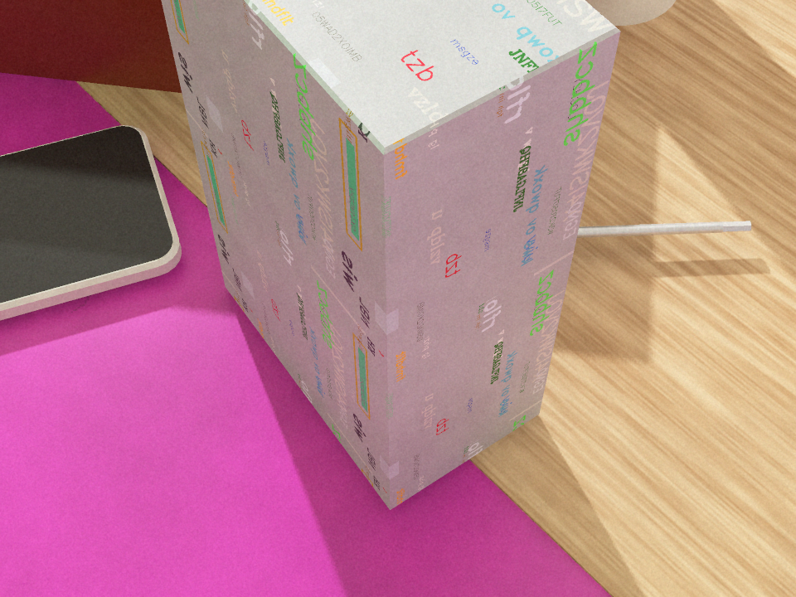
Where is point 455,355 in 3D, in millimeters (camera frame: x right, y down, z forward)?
(15, 15, 292)

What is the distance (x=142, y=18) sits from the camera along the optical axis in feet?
1.352

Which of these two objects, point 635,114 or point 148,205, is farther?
point 635,114

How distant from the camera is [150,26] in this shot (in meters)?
0.415

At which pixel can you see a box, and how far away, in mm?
(399,203), 225 mm

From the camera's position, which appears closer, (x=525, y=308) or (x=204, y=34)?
(x=204, y=34)

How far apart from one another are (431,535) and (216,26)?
0.541ft

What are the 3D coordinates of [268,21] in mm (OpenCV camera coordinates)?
(-26, -56, 229)

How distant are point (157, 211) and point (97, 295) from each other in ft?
0.118

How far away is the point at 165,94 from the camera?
17.36 inches

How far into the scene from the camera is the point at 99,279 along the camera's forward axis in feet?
1.258

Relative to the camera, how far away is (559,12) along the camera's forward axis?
23.0 cm

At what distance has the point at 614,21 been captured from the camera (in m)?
0.461

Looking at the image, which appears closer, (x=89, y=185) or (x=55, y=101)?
(x=89, y=185)

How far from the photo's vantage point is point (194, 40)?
10.93 inches

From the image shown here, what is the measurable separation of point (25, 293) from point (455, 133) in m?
0.211

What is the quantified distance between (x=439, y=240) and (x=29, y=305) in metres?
0.189

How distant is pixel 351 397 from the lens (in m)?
0.317
